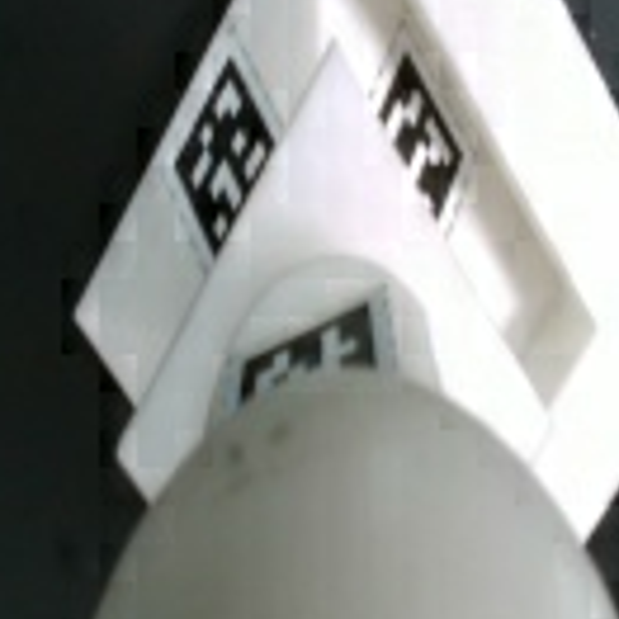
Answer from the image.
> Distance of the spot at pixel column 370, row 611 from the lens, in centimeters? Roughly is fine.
About 6 cm.
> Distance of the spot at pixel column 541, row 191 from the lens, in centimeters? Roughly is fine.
About 16 cm.
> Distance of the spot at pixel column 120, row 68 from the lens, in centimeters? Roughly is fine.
About 18 cm.
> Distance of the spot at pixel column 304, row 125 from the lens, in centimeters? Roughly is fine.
About 13 cm.
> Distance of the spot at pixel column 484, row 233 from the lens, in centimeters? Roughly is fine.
About 18 cm.
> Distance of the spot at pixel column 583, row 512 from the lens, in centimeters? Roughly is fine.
About 17 cm.
